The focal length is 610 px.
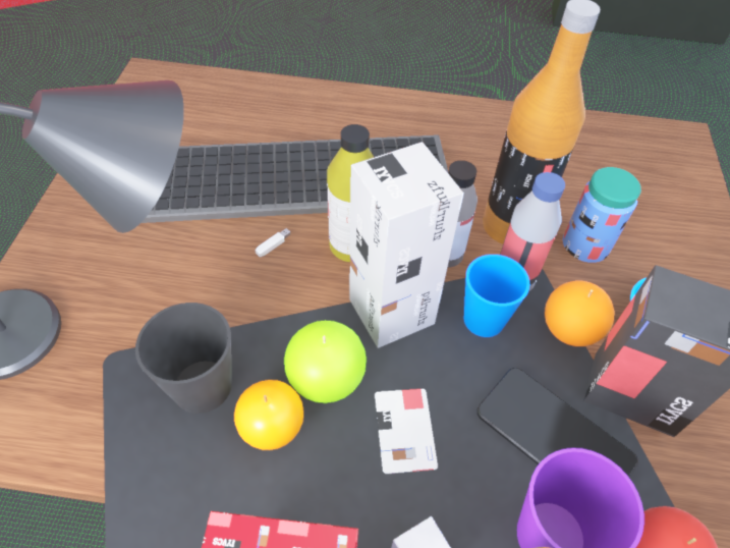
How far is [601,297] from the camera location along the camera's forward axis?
64.4 cm

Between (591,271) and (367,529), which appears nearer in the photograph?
(367,529)

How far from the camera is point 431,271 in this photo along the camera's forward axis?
60.0 centimetres

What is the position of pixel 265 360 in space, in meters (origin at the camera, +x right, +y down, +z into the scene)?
(-0.109, 0.094, 0.663)

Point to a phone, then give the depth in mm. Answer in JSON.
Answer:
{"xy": [546, 422], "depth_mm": 619}

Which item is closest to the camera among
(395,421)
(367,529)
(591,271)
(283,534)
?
(283,534)

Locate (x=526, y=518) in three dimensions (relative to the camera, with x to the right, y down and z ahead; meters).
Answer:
(0.134, 0.202, 0.500)

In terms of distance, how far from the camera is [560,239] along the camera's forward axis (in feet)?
2.555

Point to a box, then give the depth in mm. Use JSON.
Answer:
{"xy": [400, 240], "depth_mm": 534}

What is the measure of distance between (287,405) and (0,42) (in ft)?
8.114

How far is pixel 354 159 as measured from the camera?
0.632m

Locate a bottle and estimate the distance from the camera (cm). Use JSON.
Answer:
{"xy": [535, 225], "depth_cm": 62.9}

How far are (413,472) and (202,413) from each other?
0.730 ft

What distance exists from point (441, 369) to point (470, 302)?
8.2 centimetres

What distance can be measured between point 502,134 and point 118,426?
643 mm

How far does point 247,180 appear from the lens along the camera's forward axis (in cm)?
80.3

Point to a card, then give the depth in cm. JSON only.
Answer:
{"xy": [405, 431], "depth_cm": 61.7}

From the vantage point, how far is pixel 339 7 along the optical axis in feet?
8.515

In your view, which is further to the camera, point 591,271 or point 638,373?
point 591,271

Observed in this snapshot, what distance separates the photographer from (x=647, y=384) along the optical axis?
0.575 meters

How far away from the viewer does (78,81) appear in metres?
2.242
